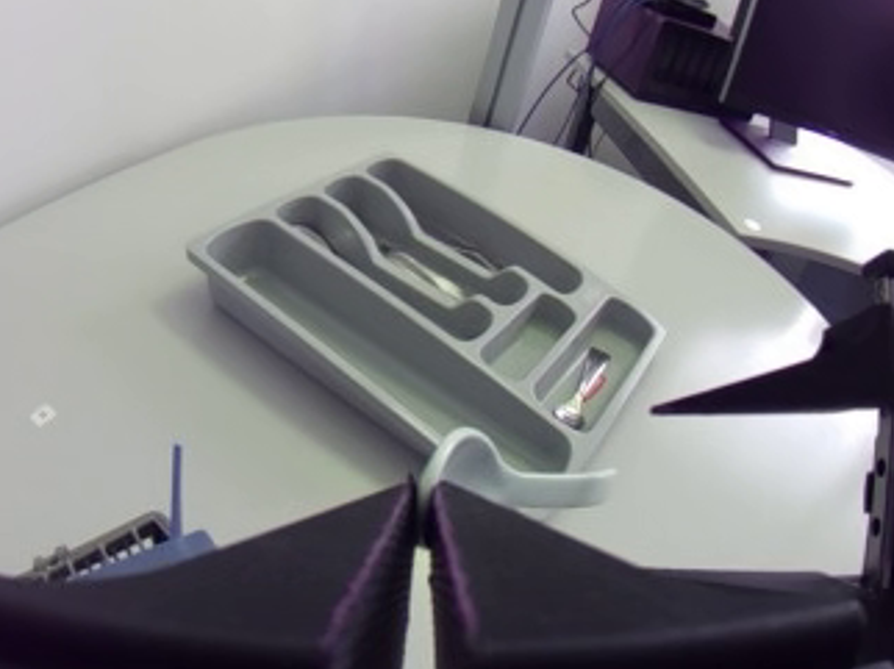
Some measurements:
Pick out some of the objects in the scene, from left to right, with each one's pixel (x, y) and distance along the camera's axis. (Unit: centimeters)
- grey cutlery tray: [428, 312], 56.7 cm
- small metal utensil: [592, 373], 56.3 cm

